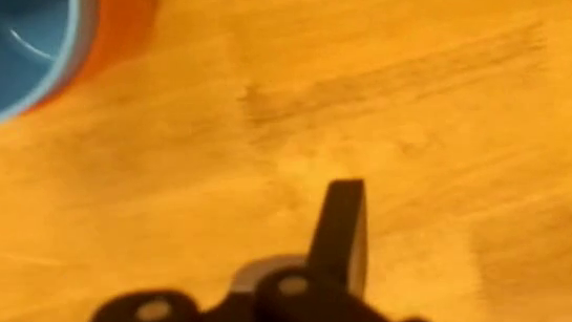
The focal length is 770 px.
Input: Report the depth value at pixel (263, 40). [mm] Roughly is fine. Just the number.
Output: 334
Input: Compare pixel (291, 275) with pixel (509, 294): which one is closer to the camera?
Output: pixel (291, 275)
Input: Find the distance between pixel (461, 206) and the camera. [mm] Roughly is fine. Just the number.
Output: 334
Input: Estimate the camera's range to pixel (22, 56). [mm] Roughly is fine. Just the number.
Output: 332
